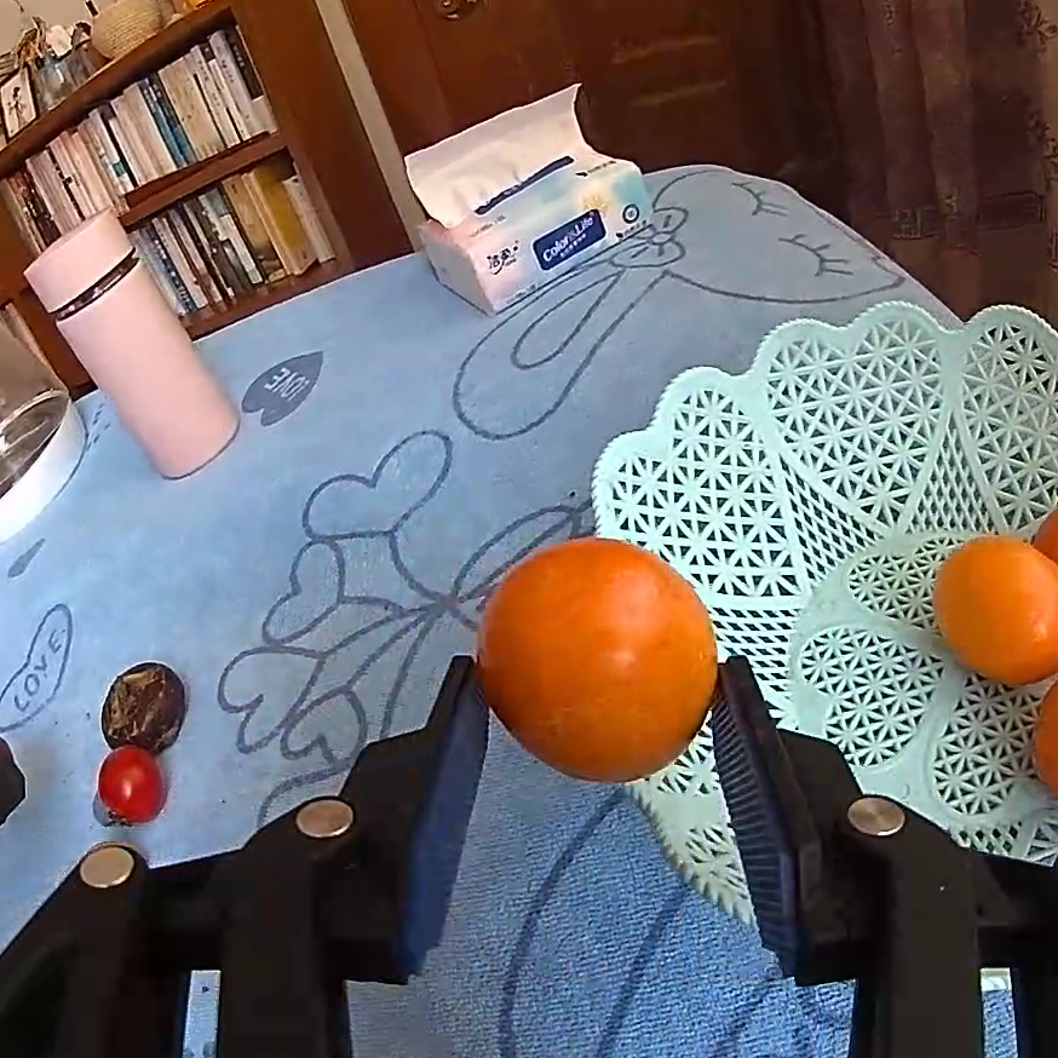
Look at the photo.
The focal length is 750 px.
Do you know how wide the orange at pixel (598,640) is?
3.6 centimetres
Estimate the distance between the camera and the orange at pixel (598,640).
10.0 centimetres
